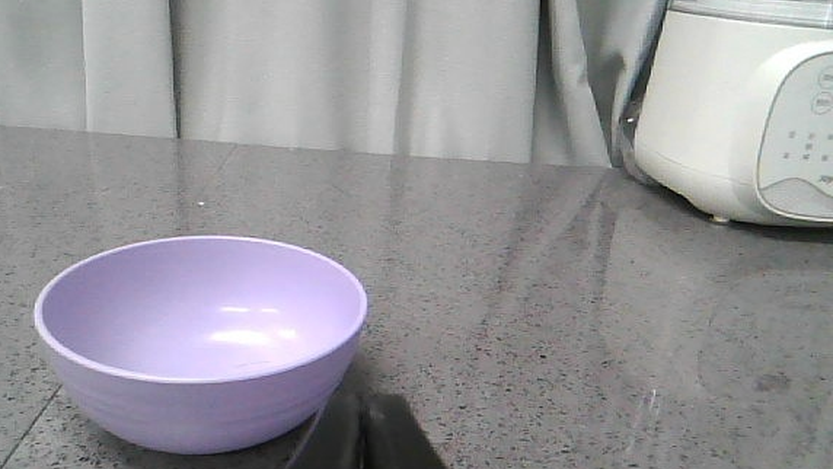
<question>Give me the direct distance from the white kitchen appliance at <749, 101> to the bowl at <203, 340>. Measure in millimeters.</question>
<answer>459 mm</answer>
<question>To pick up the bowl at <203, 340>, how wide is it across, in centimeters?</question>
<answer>11.3 cm</answer>
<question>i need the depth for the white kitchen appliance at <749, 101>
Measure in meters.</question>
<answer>0.559 m</answer>
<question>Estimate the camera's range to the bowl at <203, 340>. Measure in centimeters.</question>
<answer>34.5 cm</answer>
